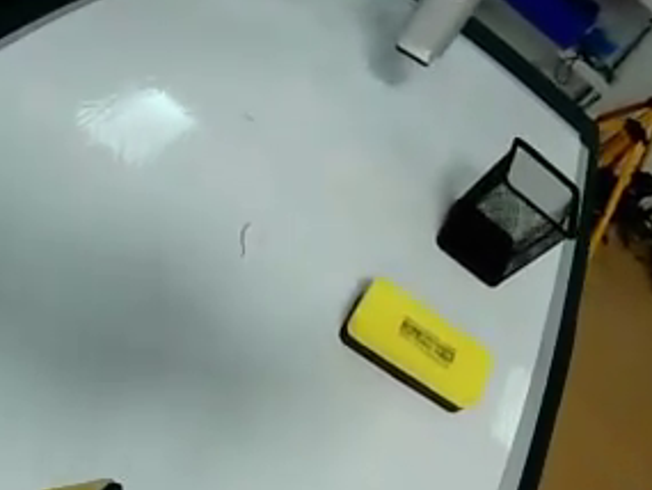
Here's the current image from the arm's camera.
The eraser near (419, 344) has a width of 5.4 centimetres.
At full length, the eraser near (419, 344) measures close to 11.4 centimetres.
